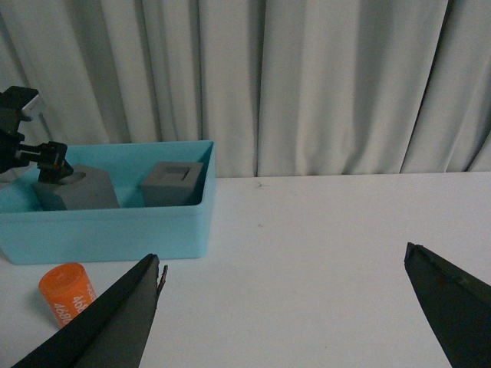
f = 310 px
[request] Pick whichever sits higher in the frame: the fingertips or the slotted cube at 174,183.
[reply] the slotted cube at 174,183
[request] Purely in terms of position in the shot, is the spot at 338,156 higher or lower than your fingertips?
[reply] higher
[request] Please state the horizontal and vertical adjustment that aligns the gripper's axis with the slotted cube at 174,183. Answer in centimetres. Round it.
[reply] left 13 centimeters, down 18 centimeters
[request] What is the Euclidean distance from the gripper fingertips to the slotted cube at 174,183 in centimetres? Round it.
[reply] 43 centimeters
